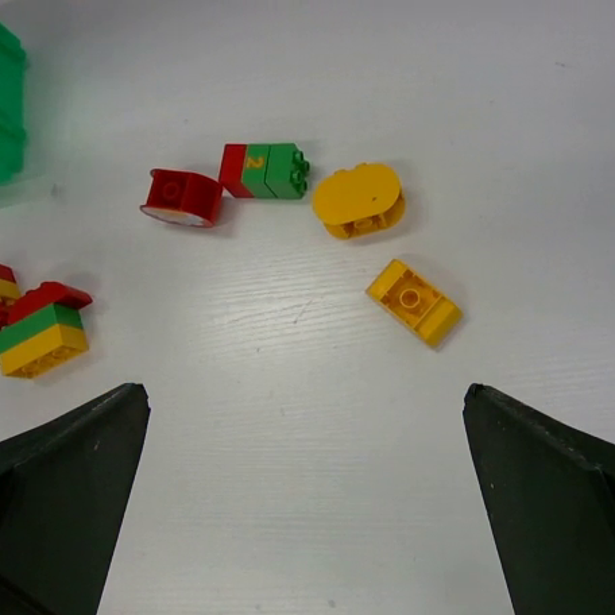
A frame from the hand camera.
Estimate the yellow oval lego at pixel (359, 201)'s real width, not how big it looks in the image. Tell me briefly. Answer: Looks like 2.4 in.
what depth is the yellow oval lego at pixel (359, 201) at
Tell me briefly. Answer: It's about 14.5 in away.
